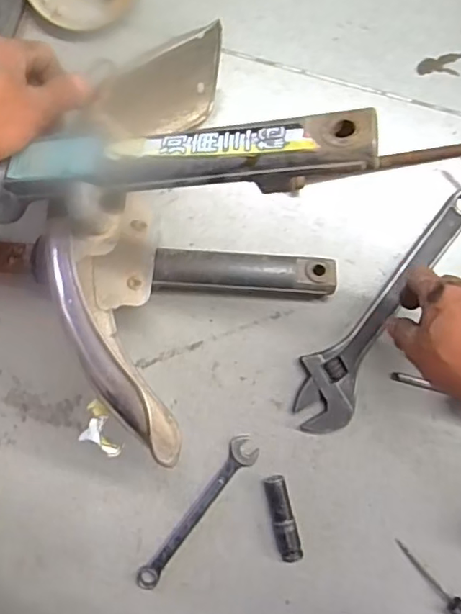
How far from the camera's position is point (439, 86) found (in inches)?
24.13

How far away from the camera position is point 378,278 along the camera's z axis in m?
0.607

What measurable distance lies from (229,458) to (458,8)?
1.795 feet

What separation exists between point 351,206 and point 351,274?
7.5cm

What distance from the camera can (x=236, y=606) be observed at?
0.598m

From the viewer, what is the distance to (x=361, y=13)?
2.009 ft

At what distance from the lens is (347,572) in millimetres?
598

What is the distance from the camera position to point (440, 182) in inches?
24.74

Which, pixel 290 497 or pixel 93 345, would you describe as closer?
pixel 93 345

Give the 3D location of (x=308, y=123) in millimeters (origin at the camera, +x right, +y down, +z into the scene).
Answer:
(47, -111, 339)

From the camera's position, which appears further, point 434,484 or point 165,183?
point 434,484

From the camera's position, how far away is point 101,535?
0.596m

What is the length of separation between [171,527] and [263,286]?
0.263m

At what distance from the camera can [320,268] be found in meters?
0.572

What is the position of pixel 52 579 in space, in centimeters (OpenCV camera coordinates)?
(-18.2, 27.8, 59.6)

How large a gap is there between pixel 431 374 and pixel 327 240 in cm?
20.7

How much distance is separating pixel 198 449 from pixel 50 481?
0.157 m

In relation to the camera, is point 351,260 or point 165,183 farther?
point 351,260

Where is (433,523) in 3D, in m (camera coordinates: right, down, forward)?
(0.206, 0.218, 0.602)

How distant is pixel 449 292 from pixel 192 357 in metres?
0.263

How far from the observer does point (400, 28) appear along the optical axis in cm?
61.4
